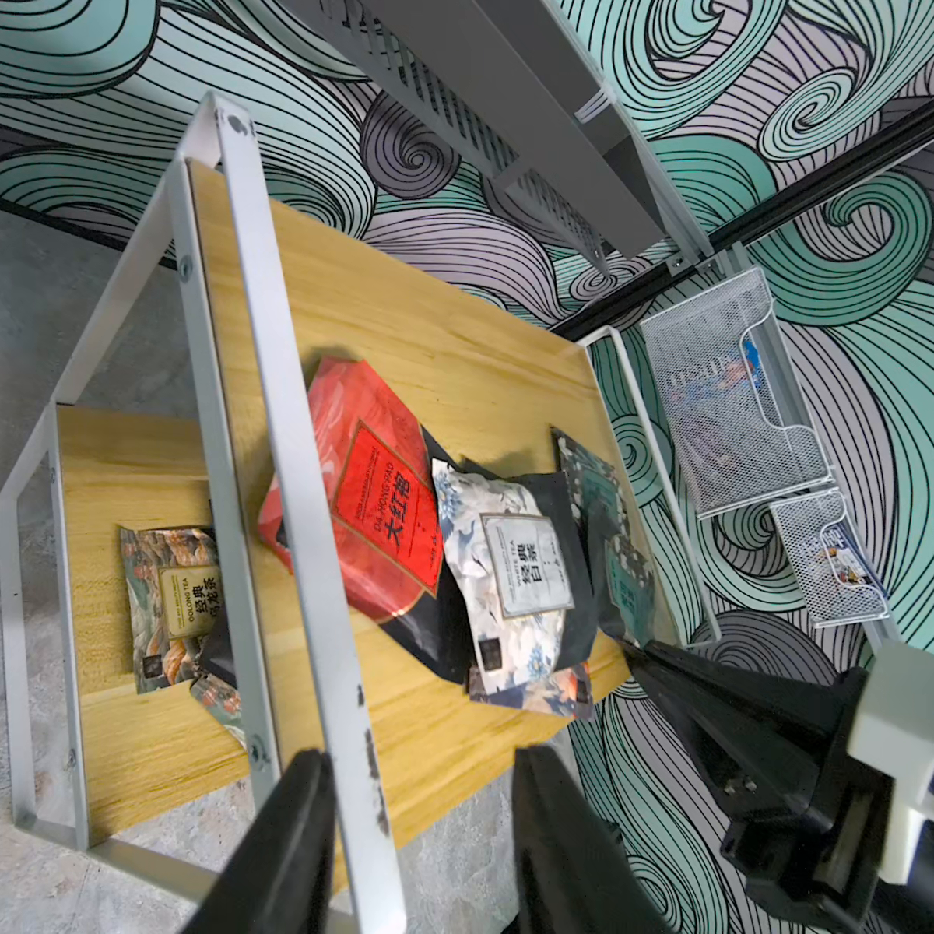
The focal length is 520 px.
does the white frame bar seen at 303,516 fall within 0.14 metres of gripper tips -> yes
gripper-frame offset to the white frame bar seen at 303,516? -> 0.028 metres left, 0.025 metres up, 0.043 metres forward
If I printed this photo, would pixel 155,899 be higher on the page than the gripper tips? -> no
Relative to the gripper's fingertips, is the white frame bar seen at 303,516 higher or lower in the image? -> higher
